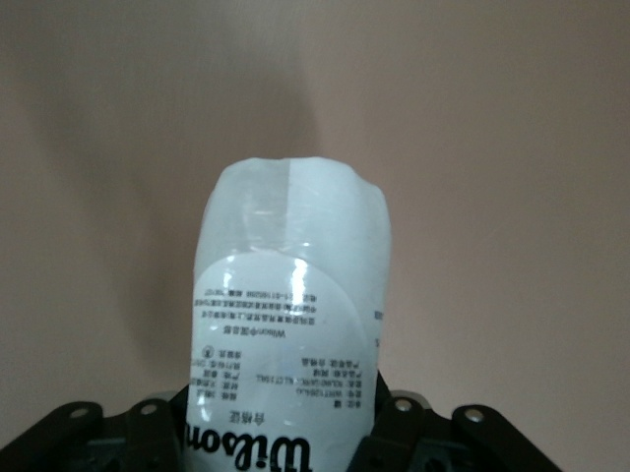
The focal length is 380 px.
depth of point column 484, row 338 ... 277 millimeters
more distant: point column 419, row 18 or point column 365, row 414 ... point column 419, row 18
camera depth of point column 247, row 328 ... 112 millimeters
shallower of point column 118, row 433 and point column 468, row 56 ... point column 118, row 433
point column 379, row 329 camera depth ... 127 millimeters
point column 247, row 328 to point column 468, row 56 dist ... 207 millimeters
